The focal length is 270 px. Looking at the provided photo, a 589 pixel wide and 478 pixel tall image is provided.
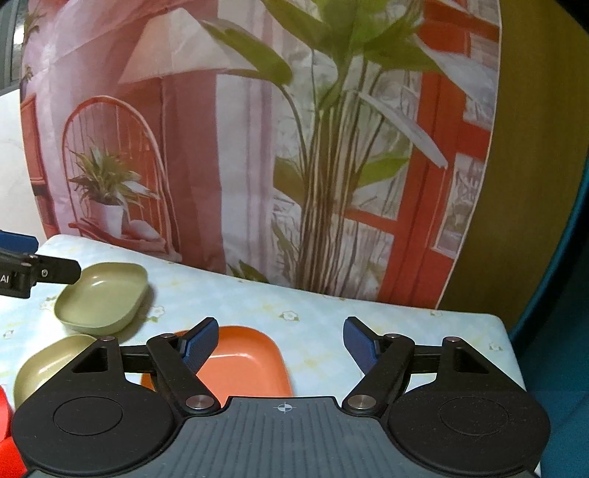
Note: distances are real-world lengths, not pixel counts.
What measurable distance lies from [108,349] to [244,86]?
372 millimetres

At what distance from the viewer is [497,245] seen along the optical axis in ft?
1.092

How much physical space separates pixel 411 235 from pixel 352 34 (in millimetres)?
288

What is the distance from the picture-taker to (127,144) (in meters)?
0.442

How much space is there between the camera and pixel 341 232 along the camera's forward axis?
0.398m

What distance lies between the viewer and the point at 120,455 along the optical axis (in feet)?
0.114

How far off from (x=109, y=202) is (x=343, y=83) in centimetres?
54.1

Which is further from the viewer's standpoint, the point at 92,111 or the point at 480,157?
the point at 92,111

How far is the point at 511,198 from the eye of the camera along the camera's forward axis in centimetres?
29.1

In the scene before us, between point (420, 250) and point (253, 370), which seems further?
point (420, 250)

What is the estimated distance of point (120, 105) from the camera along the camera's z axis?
1.311 ft

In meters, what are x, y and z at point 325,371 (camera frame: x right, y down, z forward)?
(0.049, 0.127, 0.286)

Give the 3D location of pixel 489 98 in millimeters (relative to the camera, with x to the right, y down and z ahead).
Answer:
(262, -200, 227)

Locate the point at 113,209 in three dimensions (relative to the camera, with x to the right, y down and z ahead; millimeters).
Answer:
(-387, -108, 540)

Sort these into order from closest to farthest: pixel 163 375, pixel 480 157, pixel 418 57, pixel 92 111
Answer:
pixel 163 375
pixel 418 57
pixel 480 157
pixel 92 111

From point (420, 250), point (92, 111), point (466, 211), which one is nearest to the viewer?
point (466, 211)

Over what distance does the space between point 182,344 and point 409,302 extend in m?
0.399

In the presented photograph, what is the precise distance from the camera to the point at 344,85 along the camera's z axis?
0.291 meters

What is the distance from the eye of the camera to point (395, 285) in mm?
403

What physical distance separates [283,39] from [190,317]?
1.296ft

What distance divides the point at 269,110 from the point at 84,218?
23.67 inches

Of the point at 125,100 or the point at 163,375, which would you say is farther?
the point at 125,100

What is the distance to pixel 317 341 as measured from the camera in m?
0.325
